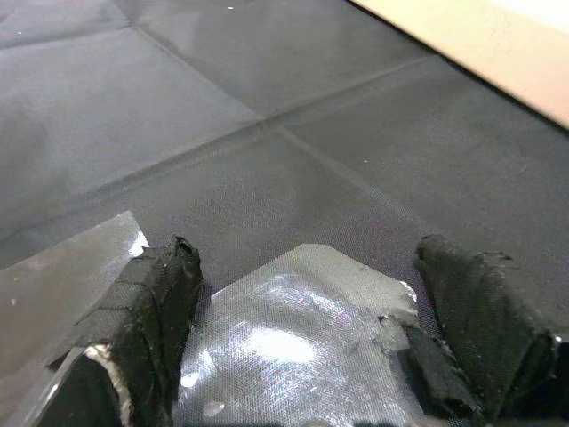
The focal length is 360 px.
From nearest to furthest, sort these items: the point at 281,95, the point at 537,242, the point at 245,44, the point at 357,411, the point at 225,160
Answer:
1. the point at 357,411
2. the point at 537,242
3. the point at 225,160
4. the point at 281,95
5. the point at 245,44

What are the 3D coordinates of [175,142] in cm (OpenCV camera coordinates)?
(-5.3, -3.3, 16.9)

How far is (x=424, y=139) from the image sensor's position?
169 mm

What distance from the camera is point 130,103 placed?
19.4 cm

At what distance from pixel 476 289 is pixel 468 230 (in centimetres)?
6.2

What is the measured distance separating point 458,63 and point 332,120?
0.092 m

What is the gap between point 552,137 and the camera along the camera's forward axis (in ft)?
0.551

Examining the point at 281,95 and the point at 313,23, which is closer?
the point at 281,95

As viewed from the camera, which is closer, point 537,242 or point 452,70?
point 537,242

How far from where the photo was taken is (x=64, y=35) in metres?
0.254

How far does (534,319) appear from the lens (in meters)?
0.061

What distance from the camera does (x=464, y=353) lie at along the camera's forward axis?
78 millimetres

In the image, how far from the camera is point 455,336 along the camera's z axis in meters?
0.082

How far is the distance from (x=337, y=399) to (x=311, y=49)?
207 millimetres

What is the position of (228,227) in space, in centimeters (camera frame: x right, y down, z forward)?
(-2.2, 0.5, 13.4)

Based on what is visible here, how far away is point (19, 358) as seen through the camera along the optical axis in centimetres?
9.4

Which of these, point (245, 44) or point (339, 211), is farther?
point (245, 44)

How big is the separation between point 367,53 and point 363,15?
55mm

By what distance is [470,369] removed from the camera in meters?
0.075

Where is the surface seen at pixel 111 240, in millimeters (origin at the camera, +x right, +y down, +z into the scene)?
(-63, 10, 128)

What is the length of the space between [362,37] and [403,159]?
0.391ft

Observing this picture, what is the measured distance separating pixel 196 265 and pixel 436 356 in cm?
6.5

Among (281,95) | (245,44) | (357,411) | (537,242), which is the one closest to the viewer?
(357,411)
